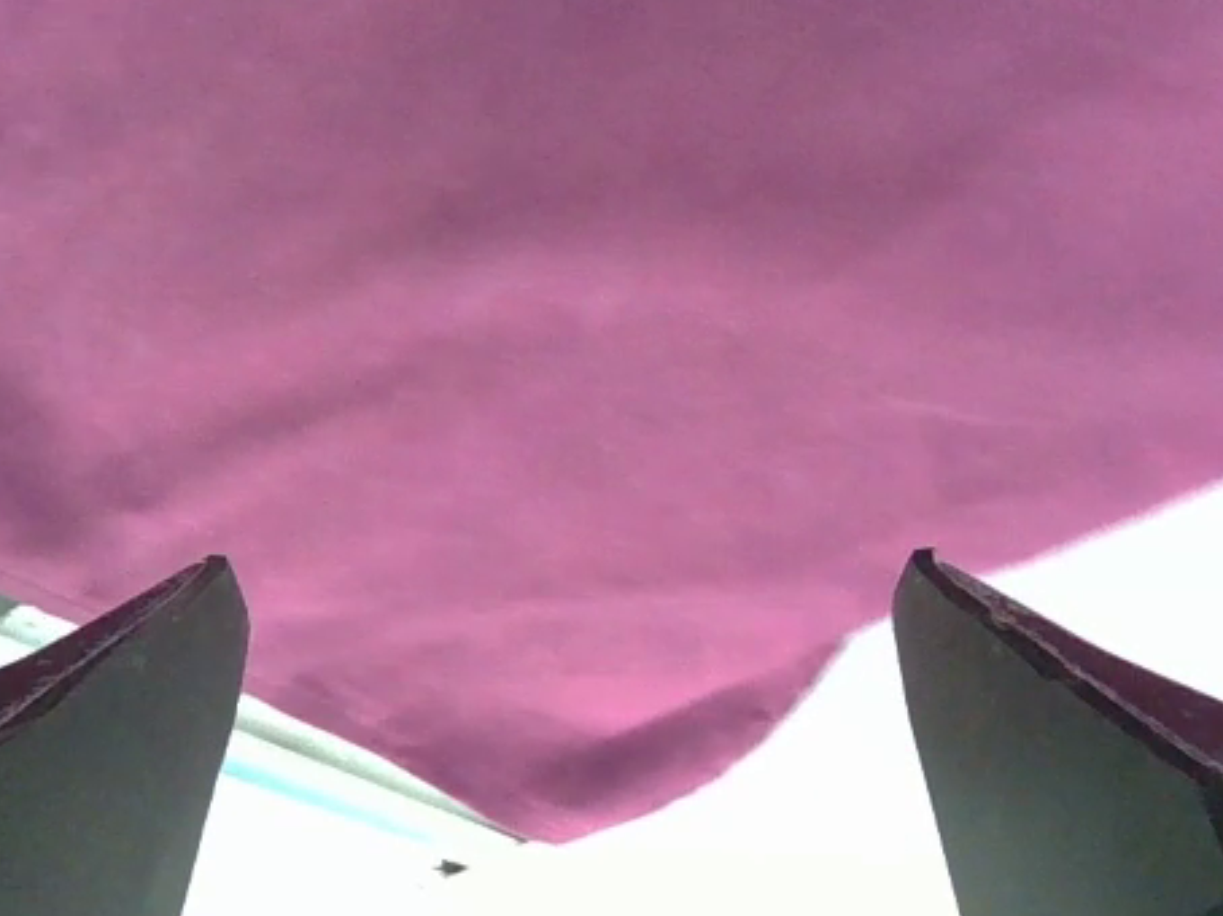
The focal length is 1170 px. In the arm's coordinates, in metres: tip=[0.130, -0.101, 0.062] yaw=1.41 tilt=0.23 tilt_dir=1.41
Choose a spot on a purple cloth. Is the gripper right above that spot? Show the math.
Purple cloth: pixel (561, 214)
Where the gripper would land: (487, 294)
Gap right in the image ≈ 0.012 m
Gap up in the image ≈ 0.013 m
Image right, in the arm's axes = (cos(yaw), sin(yaw)) = (cos(1.41), sin(1.41)) = (0.160, 0.987)
Image up, in the arm's axes = (-sin(yaw), cos(yaw)) = (-0.987, 0.160)
Move = gap right × image right + gap up × image up = 0.012 × (0.160, 0.987) + 0.013 × (-0.987, 0.160) = (-0.011, 0.014) m
Target = tip + move = (0.130, -0.101) + (-0.011, 0.014) = (0.119, -0.087) m
Length of the move = √((-0.011)² + 0.014²) = 0.018 m
Lined up (within 0.02 m)? 0.018 < 0.02, so yes
